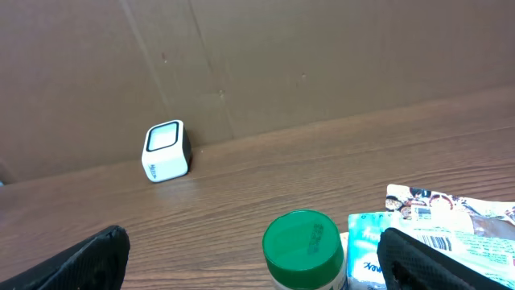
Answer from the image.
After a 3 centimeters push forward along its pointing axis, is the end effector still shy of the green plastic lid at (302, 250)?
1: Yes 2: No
1
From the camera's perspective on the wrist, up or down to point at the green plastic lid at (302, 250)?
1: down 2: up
1
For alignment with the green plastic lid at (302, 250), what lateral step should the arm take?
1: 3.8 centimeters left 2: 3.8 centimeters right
2
